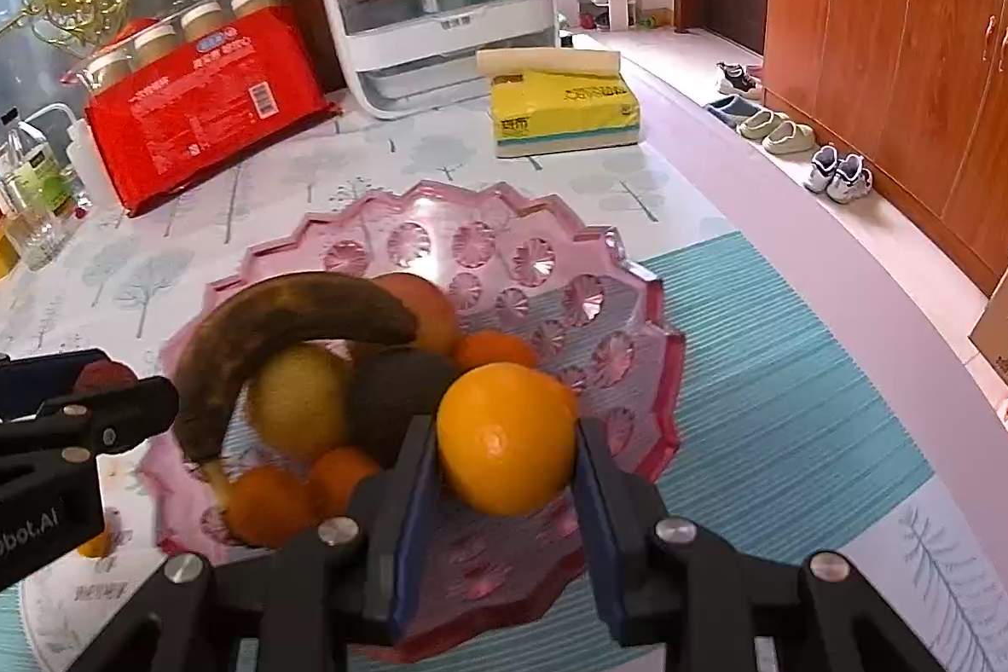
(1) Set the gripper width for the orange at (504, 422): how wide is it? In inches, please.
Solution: 1.1 in.
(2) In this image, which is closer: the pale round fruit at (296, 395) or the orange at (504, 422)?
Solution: The orange.
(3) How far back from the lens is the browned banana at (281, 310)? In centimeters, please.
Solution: 21.9 cm.
